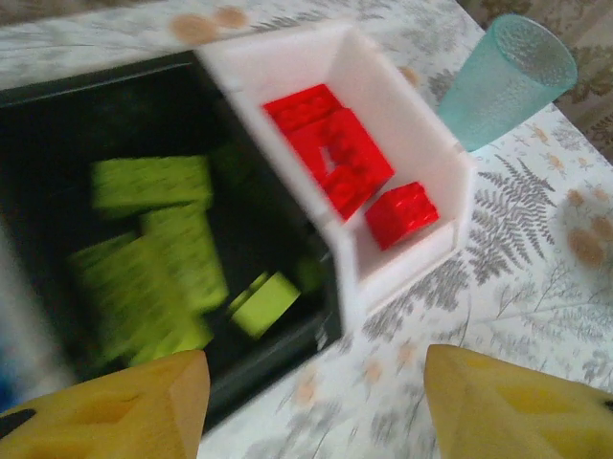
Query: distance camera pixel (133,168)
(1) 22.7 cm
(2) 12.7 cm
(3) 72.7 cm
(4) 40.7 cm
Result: 1
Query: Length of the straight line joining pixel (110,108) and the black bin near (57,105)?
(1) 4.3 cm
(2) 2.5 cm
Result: 2
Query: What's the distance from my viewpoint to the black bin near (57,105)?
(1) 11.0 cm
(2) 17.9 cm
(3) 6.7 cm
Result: 2
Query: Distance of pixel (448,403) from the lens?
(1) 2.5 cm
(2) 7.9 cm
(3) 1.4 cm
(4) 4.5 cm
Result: 2
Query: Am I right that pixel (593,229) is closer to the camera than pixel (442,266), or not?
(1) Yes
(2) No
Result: 2
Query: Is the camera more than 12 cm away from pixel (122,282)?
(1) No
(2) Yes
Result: 2
